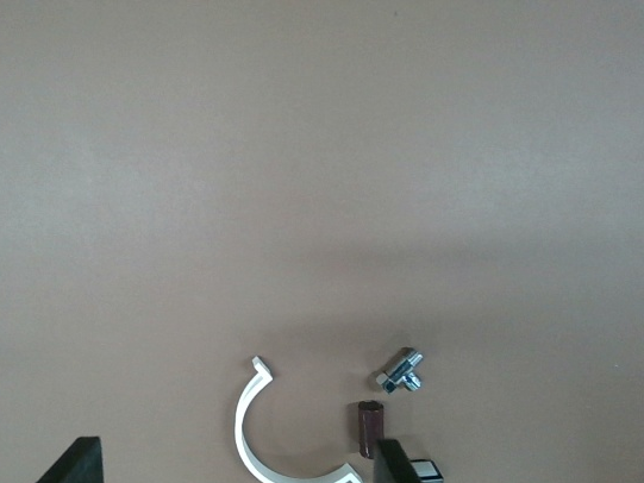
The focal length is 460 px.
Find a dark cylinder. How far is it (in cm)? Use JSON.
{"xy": [370, 409], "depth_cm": 52.5}
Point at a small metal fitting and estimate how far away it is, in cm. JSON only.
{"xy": [399, 374], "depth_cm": 52.4}
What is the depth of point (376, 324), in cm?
53.5
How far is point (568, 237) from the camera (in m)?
0.529
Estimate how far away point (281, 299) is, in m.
0.526
